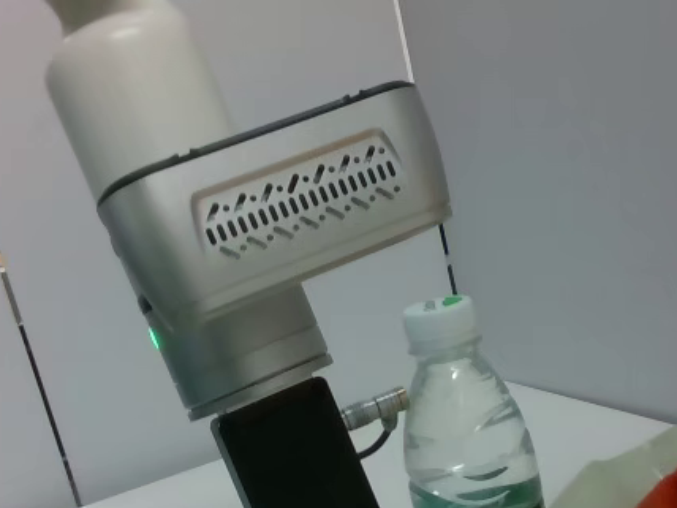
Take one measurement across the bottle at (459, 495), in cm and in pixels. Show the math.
Real size ≈ 5.9 cm
Opposite edges: (413, 505), (540, 480)
Size in pixels = √((540 − 413)² + (505 − 480)²) = 129 px
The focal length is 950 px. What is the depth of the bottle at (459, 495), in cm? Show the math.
Distance = focal length × real size / size in pixels = 950 × 5.9 / 129 = 43.4 cm
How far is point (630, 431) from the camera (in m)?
0.727
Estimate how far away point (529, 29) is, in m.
0.740
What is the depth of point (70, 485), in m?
0.867
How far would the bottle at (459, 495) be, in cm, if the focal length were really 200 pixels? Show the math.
Distance = focal length × real size / size in pixels = 200 × 5.9 / 129 = 9.1 cm
